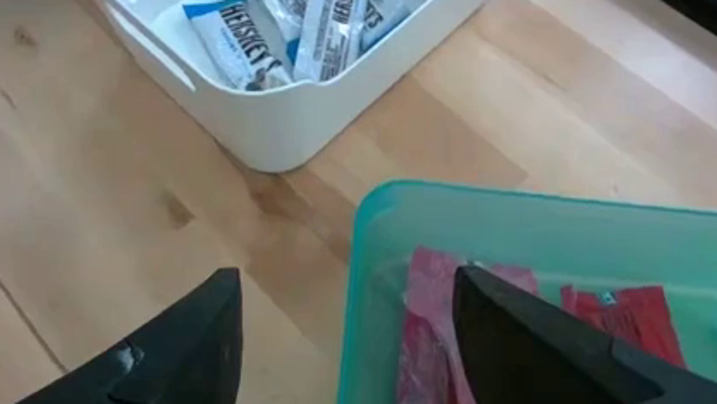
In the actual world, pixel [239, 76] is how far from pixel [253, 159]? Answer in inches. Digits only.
1.9
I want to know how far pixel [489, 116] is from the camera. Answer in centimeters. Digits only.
29.0
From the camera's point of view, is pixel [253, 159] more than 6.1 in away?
Yes
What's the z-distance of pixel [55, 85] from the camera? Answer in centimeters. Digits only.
28.6
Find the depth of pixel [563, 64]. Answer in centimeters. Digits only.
30.6
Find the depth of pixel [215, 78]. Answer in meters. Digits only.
0.283
